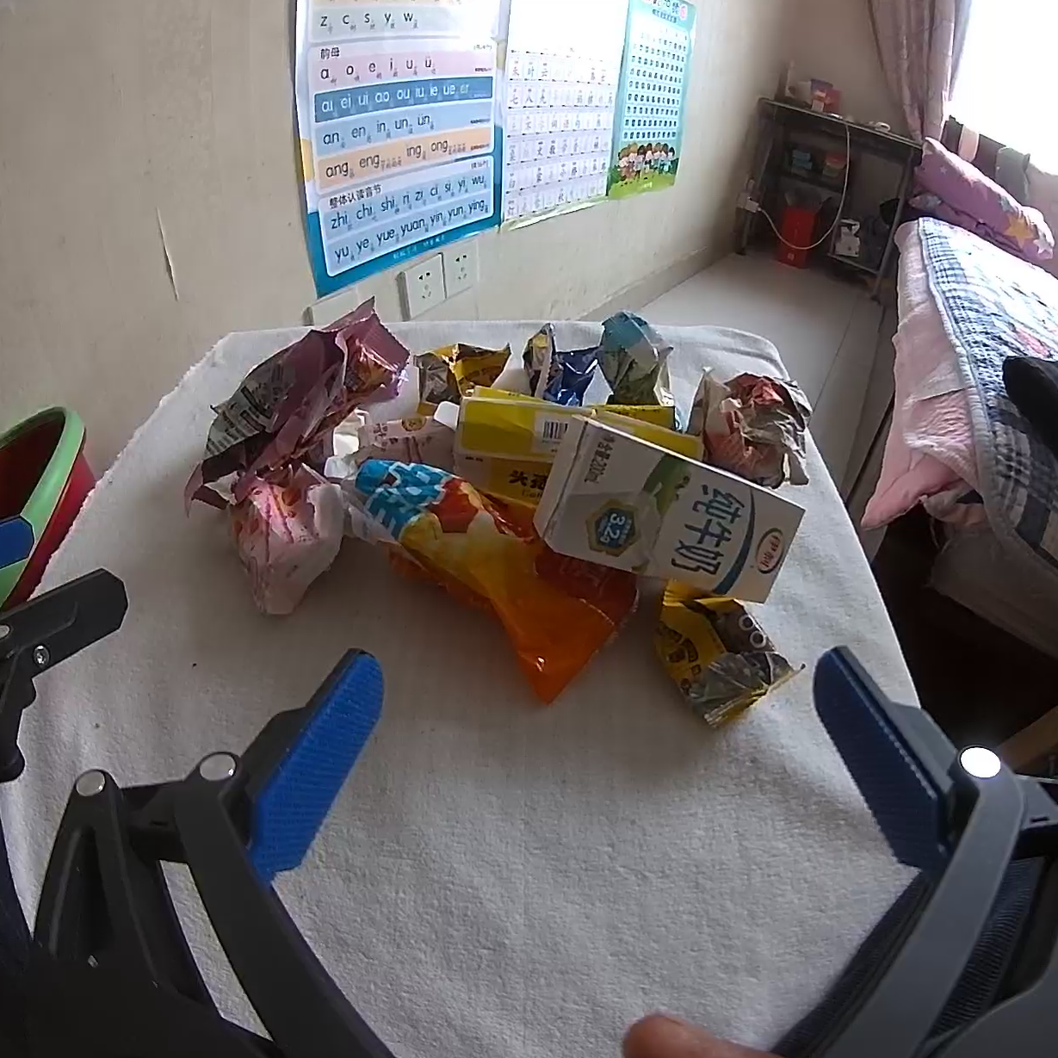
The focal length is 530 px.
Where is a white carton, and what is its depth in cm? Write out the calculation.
Position in the image: (624, 501)
Endpoints: (644, 575), (689, 459)
Apparent size = √((689 - 644)² + (575 - 459)²) = 124 px
Real size ≈ 5.1 cm
Depth = focal length · real size / apparent size = 530 · 5.1 / 124 = 21.8 cm
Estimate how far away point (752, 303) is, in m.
1.704
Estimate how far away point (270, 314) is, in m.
0.568
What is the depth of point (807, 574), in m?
0.280
